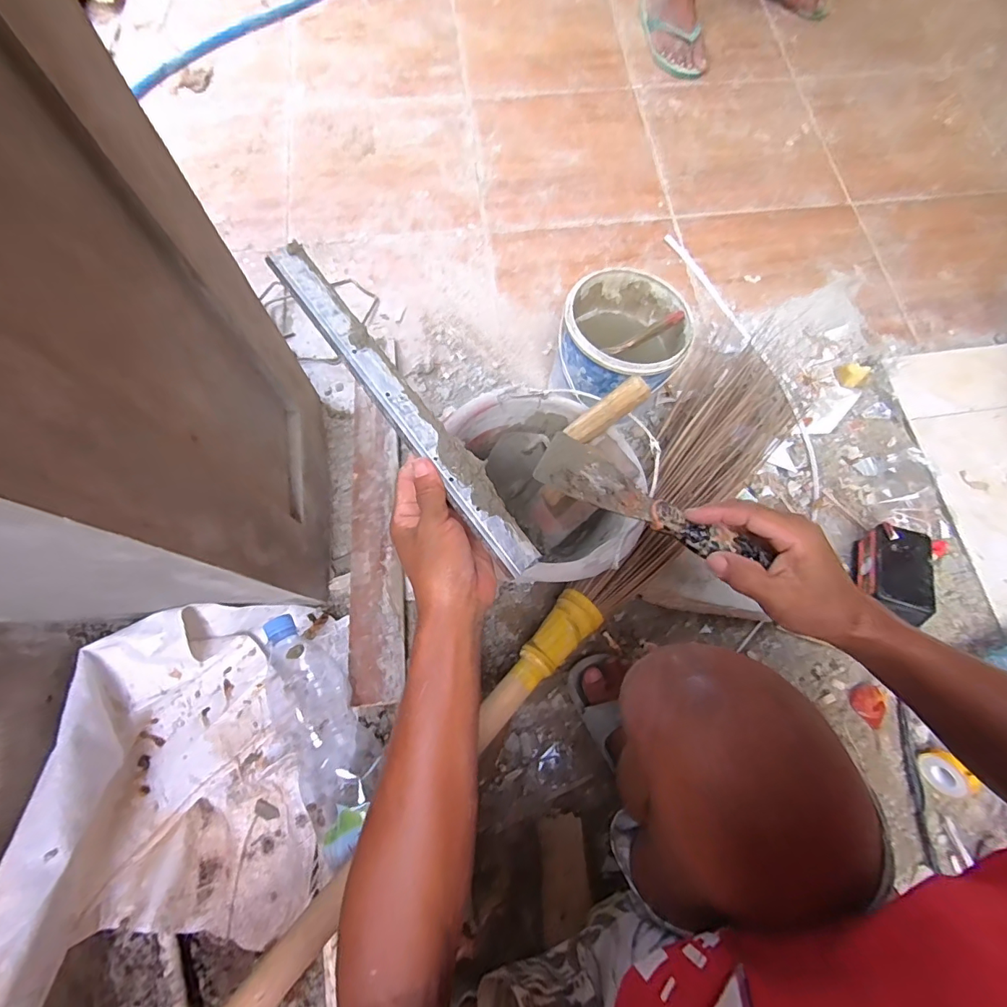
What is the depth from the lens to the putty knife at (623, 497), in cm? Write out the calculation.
Opposite edges: (544, 452), (770, 565)
Actual span across the view: about 19.4 cm
Span in the image = sqrt((770 - 544)^2 + (565 - 452)^2) = 253 px
Focal length: about 460 px
Distance = focal length * actual span / span in the image = 460 * 19.4 / 253 = 35.3 cm
